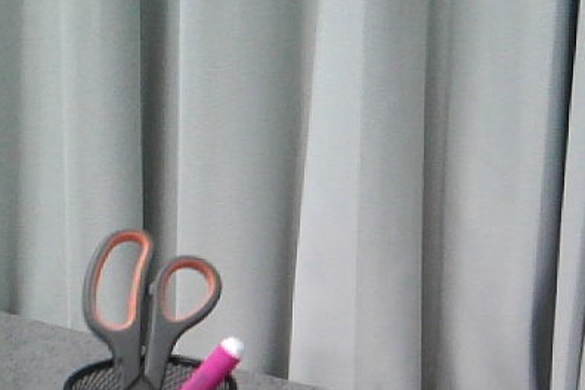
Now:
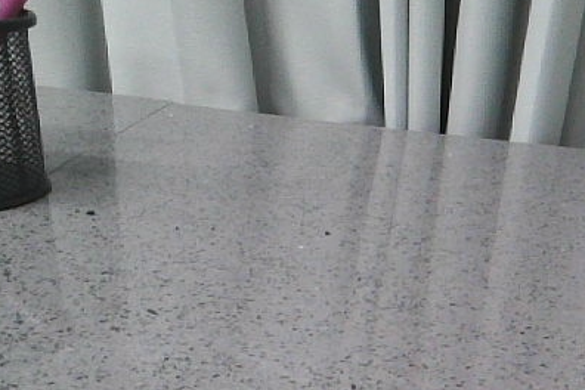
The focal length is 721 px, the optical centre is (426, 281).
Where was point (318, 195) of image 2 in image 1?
out of view
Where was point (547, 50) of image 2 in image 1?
out of view
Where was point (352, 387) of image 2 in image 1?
out of view
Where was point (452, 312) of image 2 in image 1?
out of view
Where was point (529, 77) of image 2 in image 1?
out of view
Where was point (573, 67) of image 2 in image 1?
out of view
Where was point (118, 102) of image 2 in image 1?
out of view
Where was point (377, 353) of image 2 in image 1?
out of view
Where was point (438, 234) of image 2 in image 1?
out of view
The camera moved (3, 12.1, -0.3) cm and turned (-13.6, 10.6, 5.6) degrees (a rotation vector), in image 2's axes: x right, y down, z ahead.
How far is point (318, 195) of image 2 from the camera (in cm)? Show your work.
Same point in image 1: out of view, so can't triangulate
Estimated depth ≈ 46.7 cm
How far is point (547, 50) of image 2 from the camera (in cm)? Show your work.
Same point in image 1: out of view, so can't triangulate
Estimated depth ≈ 63.2 cm
